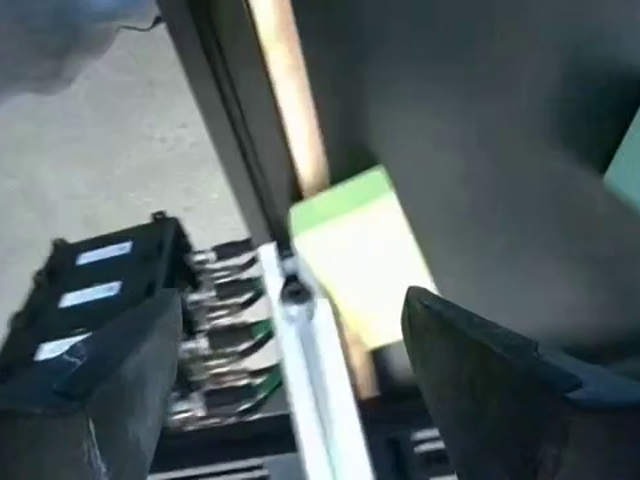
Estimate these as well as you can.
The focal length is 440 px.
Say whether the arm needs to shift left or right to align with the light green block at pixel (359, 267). right
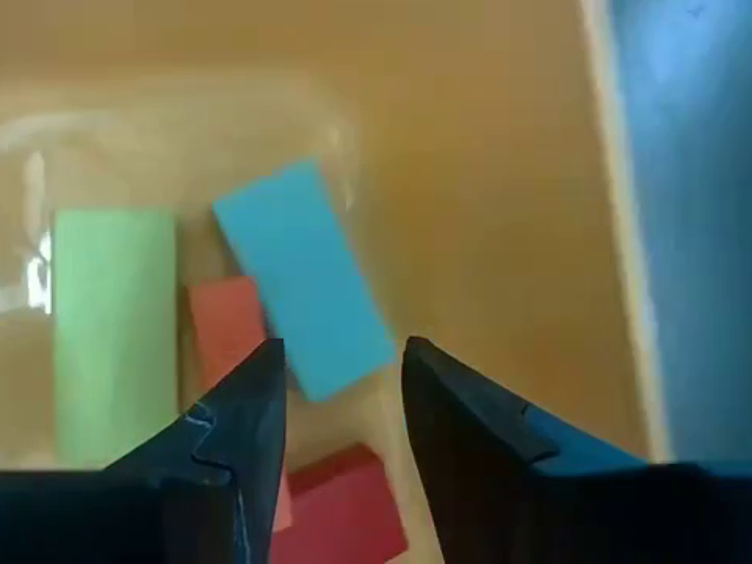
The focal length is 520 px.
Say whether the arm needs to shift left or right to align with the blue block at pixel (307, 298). left
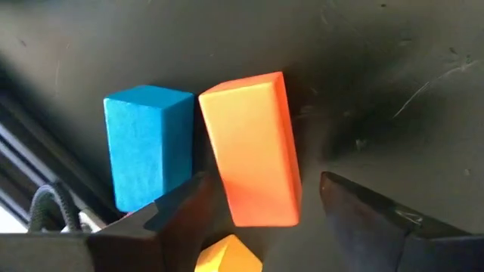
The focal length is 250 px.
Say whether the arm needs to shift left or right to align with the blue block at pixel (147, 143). left
